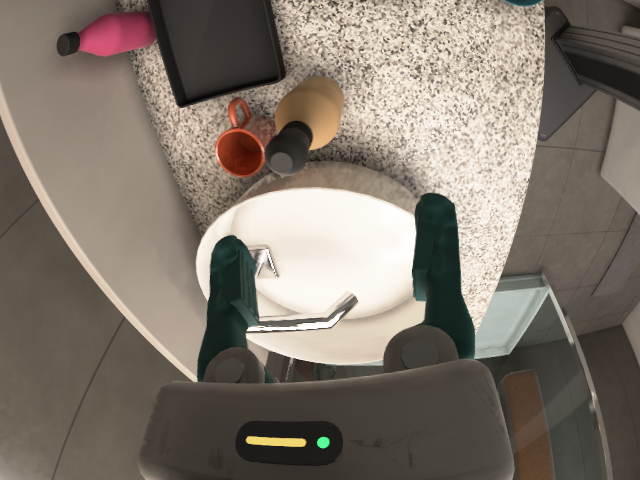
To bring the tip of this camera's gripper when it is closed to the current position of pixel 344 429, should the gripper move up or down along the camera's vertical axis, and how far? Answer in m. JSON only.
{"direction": "down", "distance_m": 0.033}

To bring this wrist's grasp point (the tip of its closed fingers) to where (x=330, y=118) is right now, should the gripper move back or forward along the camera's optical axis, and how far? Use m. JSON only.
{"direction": "forward", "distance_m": 0.162}

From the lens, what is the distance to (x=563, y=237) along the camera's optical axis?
4.616 feet

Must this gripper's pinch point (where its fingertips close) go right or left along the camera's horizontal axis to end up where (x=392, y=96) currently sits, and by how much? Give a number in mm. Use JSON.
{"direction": "right", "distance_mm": 102}

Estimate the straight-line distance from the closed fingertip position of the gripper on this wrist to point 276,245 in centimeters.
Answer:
47.0

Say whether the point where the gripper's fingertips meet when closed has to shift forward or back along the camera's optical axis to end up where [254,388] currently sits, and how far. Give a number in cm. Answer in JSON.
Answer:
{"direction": "back", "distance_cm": 7.3}

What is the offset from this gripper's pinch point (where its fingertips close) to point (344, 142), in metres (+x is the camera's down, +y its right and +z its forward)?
(-0.152, 0.035, 0.311)

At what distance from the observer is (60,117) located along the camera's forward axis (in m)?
0.24

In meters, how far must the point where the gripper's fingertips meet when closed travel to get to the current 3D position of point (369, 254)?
0.46

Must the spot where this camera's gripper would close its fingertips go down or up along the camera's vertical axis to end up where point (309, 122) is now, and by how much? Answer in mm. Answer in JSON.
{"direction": "up", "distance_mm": 112}

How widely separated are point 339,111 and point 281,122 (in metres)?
0.07

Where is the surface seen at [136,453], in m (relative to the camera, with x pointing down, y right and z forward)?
(0.799, -0.687, 0.698)

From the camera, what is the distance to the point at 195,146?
464 mm

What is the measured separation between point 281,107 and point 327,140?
63mm

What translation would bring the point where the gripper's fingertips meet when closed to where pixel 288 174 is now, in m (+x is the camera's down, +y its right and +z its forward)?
(-0.052, -0.030, 0.108)

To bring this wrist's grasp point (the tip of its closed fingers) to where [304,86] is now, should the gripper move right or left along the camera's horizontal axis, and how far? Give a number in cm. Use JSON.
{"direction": "left", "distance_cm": 2.2}

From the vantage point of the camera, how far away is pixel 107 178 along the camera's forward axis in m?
0.34

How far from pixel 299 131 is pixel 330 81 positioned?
16.4 centimetres

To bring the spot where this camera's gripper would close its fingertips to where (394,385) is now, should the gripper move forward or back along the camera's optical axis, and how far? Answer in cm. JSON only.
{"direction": "back", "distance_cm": 8.0}

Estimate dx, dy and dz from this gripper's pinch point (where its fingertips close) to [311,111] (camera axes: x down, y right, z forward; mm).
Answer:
(-127, -13, 145)
